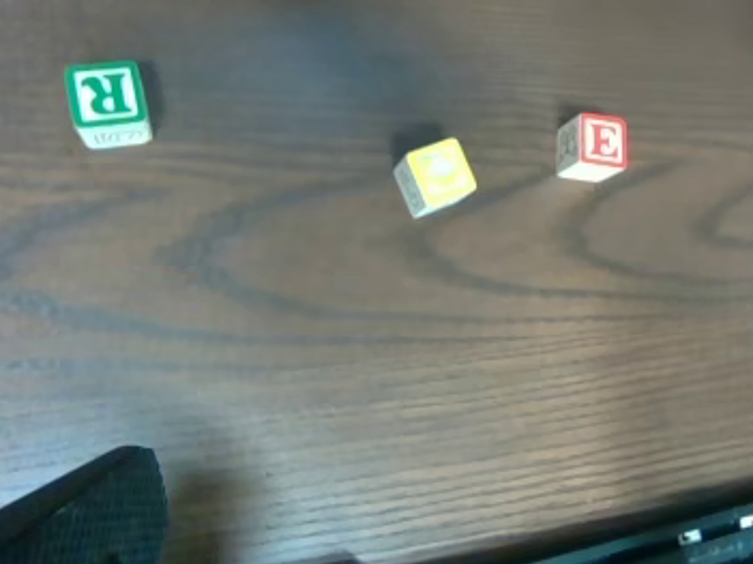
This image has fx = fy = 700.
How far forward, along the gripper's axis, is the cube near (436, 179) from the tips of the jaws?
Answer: 0.263m
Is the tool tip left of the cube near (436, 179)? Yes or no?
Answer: no
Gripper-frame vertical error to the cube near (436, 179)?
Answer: down: 0.056m
